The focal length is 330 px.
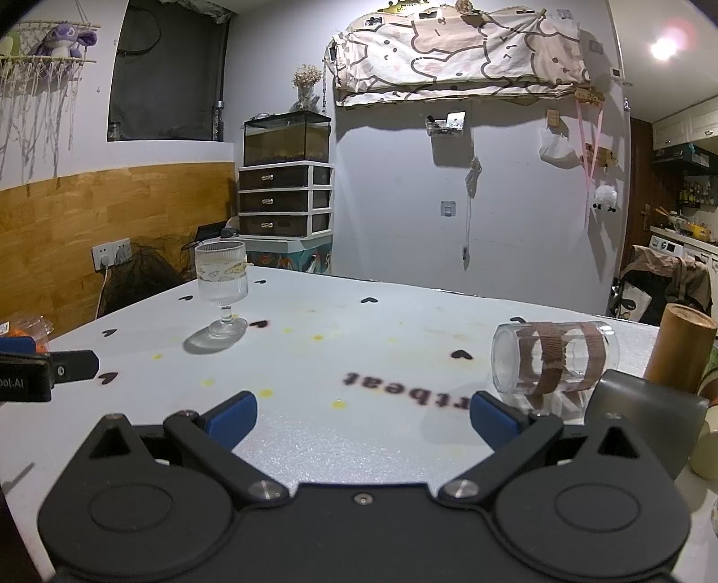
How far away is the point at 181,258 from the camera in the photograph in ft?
3.79

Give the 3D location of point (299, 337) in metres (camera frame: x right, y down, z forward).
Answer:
(-0.086, 0.032, 0.422)

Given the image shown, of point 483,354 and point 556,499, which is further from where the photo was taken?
point 483,354

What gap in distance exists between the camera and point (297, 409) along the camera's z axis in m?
0.29

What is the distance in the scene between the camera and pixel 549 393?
0.28 m

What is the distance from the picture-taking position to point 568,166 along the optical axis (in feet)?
2.85

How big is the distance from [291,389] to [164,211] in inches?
44.67

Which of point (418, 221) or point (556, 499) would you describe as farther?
point (418, 221)

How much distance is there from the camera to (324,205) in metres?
1.20

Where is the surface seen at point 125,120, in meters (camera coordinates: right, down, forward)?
(-0.894, -0.707, 0.839)

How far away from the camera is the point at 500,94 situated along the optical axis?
849 mm

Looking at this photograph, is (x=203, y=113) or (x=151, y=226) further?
(x=203, y=113)

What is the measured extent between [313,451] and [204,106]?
1.57 m

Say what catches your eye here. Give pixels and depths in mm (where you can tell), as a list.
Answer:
- white table (381,323): 467 mm
- bamboo cylinder (679,350)

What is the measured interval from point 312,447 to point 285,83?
1428mm

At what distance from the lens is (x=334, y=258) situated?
133.6 centimetres

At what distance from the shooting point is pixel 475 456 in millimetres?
230
